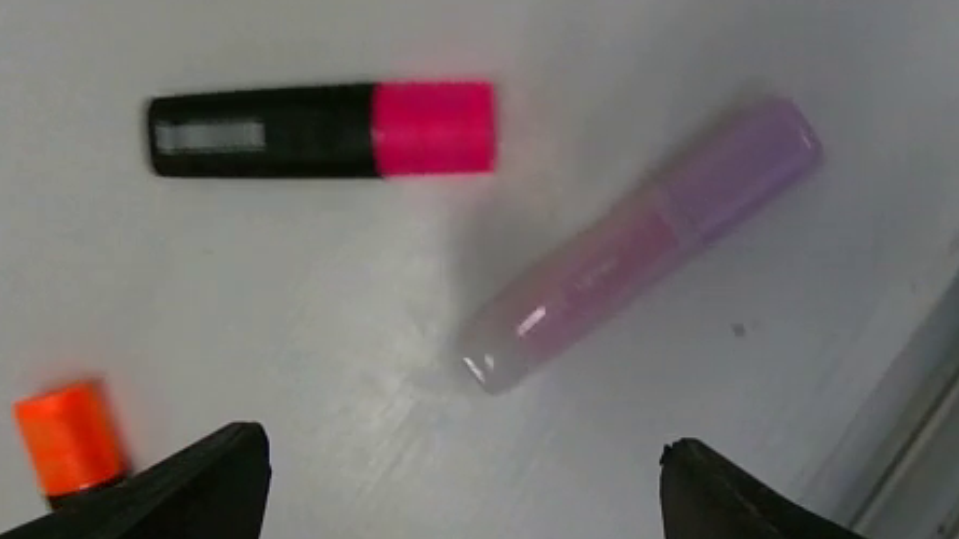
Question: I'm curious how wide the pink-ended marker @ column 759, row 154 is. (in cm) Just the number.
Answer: 2.4

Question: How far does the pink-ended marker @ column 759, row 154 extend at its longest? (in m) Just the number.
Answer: 0.120

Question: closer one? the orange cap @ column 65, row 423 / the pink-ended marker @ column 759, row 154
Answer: pink-ended marker

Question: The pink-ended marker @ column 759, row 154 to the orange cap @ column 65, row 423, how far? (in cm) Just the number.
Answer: 22.8

